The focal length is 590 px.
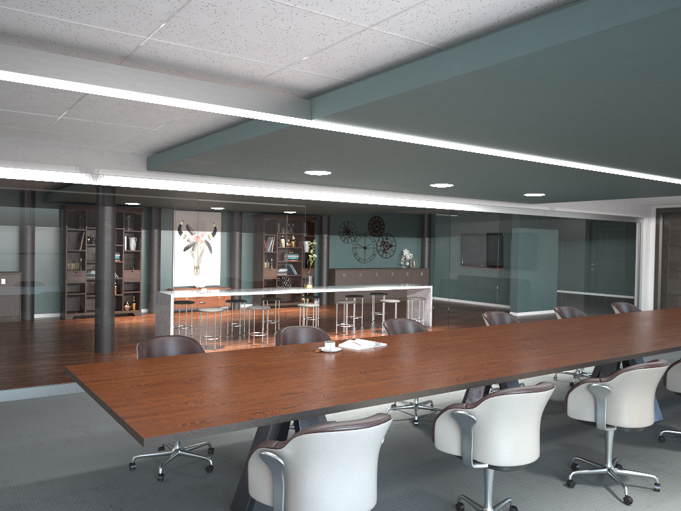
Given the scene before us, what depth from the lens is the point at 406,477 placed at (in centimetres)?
349

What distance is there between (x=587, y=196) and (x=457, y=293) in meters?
2.08

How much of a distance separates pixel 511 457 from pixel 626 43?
173 cm

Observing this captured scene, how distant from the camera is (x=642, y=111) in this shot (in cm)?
283

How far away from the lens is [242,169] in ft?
17.4

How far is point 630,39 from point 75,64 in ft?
6.98

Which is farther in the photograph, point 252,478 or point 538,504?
point 538,504

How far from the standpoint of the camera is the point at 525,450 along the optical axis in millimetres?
2633

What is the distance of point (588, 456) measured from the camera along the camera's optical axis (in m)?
3.91

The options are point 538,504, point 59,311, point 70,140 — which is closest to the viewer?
point 538,504

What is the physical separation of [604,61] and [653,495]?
8.20ft

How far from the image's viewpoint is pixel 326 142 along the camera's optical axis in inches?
151

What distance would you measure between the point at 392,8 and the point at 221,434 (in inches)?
126

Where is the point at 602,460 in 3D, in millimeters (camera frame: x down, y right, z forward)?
(1331, 1697, 3825)

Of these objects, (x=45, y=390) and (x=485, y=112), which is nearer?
(x=485, y=112)

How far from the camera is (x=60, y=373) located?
5.24 metres

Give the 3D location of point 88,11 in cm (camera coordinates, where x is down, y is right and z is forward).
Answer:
(-88, -91, 213)

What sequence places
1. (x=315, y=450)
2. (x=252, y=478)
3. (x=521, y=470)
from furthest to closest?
(x=521, y=470), (x=252, y=478), (x=315, y=450)

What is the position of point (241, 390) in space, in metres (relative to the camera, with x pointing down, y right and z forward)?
(0.61, -0.45, 2.65)

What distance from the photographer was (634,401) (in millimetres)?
3202

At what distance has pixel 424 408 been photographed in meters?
4.70

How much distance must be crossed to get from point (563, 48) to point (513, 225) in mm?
7019

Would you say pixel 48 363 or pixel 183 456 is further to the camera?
pixel 48 363
